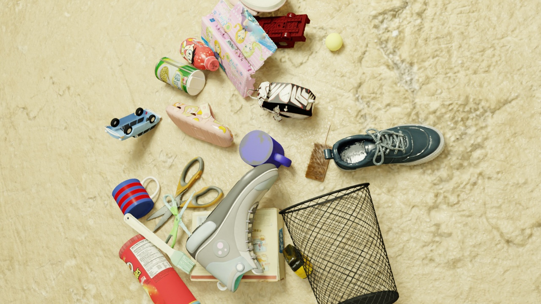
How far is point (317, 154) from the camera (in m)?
0.858
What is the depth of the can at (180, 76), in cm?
101.1
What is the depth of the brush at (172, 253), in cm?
88.7
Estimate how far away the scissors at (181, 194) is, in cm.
96.3
